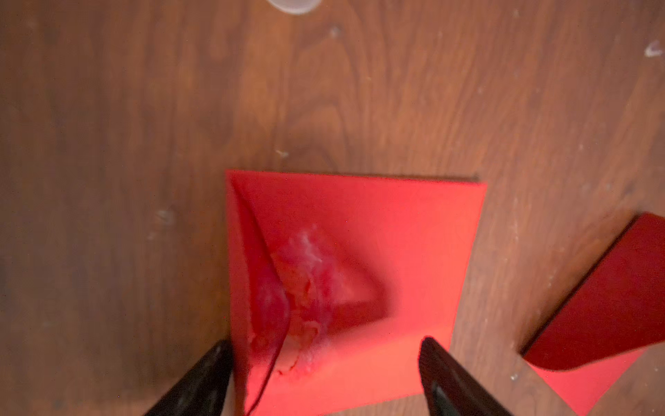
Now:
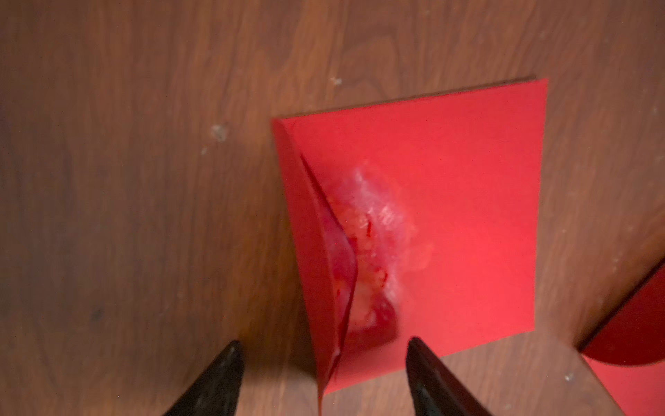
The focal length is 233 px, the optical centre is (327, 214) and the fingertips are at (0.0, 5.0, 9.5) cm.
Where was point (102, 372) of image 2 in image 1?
out of view
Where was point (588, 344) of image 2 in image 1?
[529, 349]
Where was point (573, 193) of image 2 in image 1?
[512, 226]
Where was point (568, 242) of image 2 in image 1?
[510, 268]
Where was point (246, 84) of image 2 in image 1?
[188, 167]
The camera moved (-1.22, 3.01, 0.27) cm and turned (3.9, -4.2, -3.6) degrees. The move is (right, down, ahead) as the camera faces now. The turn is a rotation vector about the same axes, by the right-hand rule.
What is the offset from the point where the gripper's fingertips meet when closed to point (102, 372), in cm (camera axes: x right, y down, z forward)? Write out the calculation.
Same point in image 1: out of view, so can't triangulate
Estimated depth ~ 9.0 cm
Right of the camera ~ -8.8 cm
Down from the camera ~ 5.8 cm
Offset = (right, down, depth) - fingertips = (-8.8, 5.8, 9.0) - (0.0, 5.0, 9.5) = (-8.8, 0.8, -0.5) cm
Between the fingers? no
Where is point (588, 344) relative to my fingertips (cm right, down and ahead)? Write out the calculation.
Same point in image 1: (529, 349)
Lens distortion: small
With the camera's turn undone = (529, 349) rotated by (-3.9, 4.2, 3.6) degrees = (561, 397)
Disparity in y = 397 - 344 = 53 px
Pixels from centre = 397 - 214 = 183 px
Depth = (focal length * move down - pixels from centre * move ahead) / disparity = (233 * 3.01 - 183 * 0.27) / 53 = (701.33 - 49.41) / 53 = 651.92 / 53 = 12.3 cm
Right of the camera ~ 13.9 cm
Down from the camera ~ 6.4 cm
Offset = (right, down, depth) - fingertips = (13.9, 6.4, 12.3) - (0.0, 5.0, 9.5) = (13.9, 1.4, 2.8) cm
Between the fingers? no
